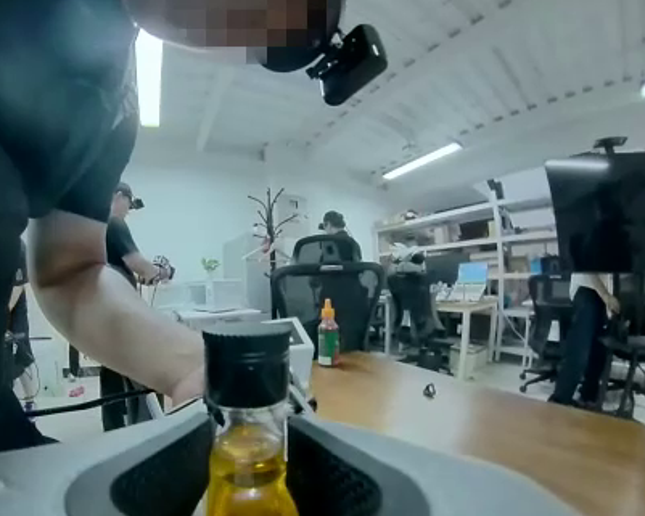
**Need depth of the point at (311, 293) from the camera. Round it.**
4 ft

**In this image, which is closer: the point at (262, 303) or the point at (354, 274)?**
The point at (354, 274)

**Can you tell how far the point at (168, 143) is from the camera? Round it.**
8 ft

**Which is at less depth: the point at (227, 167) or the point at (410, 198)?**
The point at (227, 167)

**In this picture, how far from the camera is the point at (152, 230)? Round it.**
7 ft

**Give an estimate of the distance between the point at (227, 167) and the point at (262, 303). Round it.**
6 ft

